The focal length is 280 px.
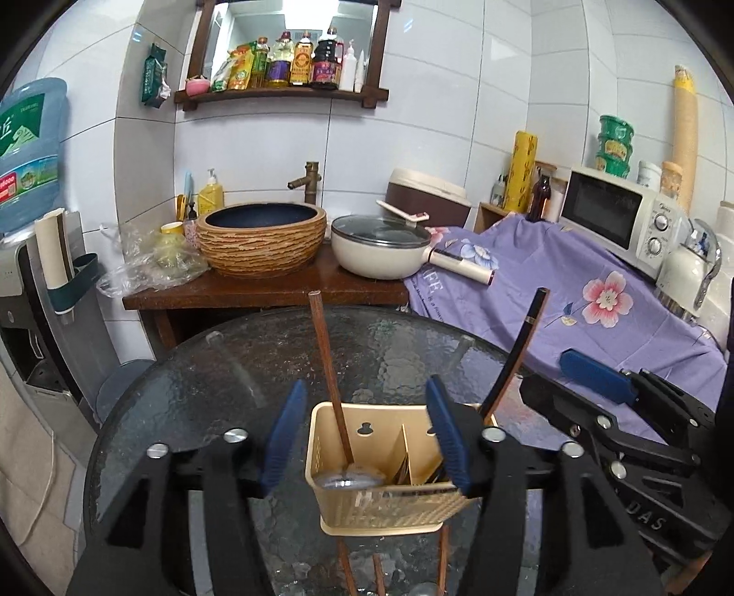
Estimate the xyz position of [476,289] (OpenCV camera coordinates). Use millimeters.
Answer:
(297, -50, 717)

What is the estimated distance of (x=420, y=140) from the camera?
3.131 feet

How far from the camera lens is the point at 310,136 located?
86.9 centimetres

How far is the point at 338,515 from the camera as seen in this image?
0.612 ft

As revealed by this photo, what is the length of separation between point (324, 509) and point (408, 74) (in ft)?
4.061

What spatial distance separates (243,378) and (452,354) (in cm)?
38.2

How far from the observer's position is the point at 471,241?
2.650 ft

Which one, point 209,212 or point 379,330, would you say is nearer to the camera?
point 379,330

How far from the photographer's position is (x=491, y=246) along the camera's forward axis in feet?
3.013

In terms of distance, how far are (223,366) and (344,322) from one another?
26.3 centimetres

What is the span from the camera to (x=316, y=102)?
2.628 feet

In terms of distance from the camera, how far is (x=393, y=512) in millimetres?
180

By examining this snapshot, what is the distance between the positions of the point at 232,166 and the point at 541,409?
1099 millimetres

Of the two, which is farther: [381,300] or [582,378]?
[381,300]

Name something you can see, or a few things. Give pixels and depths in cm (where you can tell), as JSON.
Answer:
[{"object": "round glass table", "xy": [229, 376]}, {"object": "woven basin", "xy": [261, 243], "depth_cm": 62.0}, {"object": "cream plastic utensil basket", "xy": [385, 504], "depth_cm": 16.7}, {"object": "purple flowered cloth", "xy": [573, 294], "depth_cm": 66.6}, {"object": "white pan", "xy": [380, 248], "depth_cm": 67.5}, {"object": "brown-handled spoon", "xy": [328, 362]}]

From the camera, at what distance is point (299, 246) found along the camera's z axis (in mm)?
687

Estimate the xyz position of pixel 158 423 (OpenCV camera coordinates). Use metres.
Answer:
(-0.302, 0.168, 0.301)
